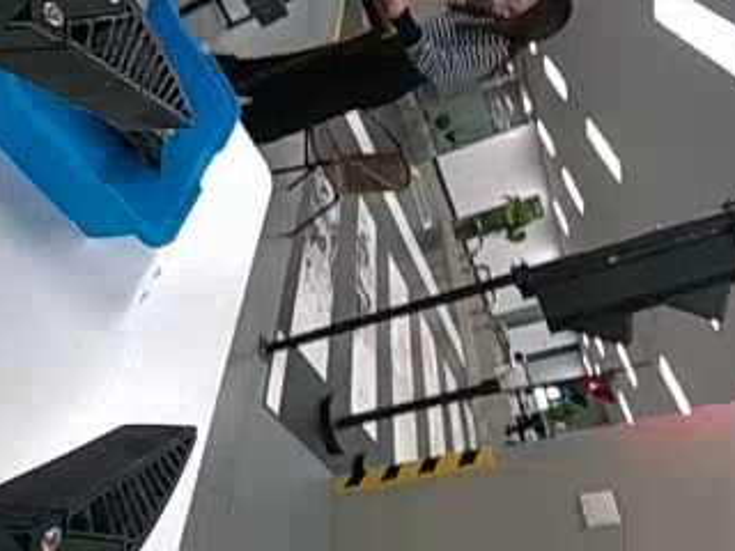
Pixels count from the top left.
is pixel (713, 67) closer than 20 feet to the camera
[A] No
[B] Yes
B
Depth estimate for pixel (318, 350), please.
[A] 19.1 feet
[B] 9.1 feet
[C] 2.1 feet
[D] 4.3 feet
B
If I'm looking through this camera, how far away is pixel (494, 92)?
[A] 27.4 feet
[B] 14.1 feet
A
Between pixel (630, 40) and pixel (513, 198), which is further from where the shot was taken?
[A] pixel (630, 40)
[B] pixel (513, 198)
B
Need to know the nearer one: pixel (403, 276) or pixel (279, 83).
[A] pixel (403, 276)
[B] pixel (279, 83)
B
